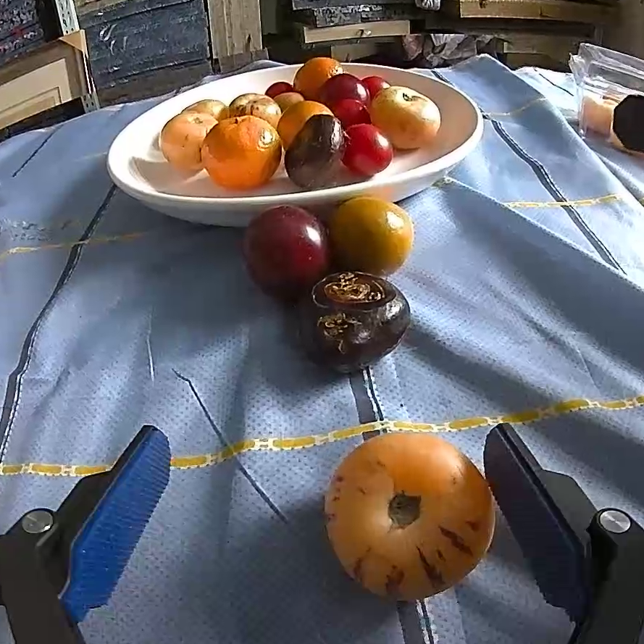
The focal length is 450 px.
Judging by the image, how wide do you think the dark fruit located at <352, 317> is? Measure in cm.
Approx. 4.2 cm
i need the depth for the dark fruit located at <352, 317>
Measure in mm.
Approx. 160 mm
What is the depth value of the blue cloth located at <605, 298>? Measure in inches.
Approx. 7.0 in
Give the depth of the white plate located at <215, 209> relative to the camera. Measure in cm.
Approx. 20.0 cm
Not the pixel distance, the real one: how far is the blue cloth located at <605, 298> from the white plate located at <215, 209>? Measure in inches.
Approx. 7.4 in
